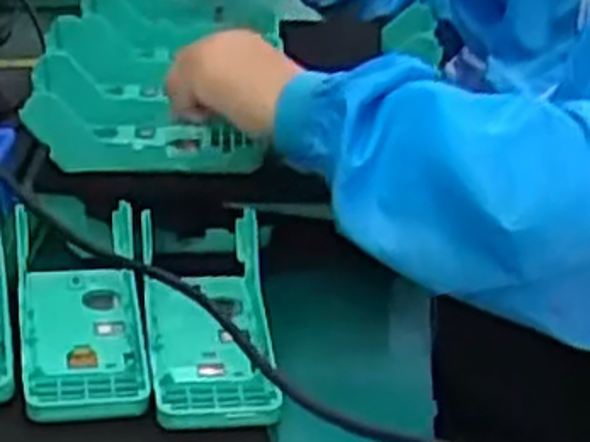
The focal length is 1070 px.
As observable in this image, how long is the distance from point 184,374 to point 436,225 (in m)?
0.173

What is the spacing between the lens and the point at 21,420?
0.598 m

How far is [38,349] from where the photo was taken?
65.2cm

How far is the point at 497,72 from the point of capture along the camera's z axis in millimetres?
1002

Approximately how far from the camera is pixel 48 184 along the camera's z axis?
2.467ft

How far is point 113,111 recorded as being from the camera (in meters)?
0.817

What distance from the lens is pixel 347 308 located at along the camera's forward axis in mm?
764

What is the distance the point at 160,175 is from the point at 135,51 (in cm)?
18.5

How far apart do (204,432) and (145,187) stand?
0.698ft

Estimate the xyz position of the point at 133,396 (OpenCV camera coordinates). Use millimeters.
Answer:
(-95, 103, 620)

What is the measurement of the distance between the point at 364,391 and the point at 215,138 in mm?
218

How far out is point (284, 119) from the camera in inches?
26.35

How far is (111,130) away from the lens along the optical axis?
80.5cm

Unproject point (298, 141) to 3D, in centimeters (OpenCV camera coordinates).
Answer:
(0.1, -4.8, 66.7)

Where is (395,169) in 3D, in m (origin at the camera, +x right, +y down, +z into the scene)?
(0.056, -0.028, 0.618)

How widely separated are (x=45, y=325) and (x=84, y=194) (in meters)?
0.116

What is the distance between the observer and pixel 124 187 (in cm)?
75.3

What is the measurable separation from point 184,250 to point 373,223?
20.2 cm
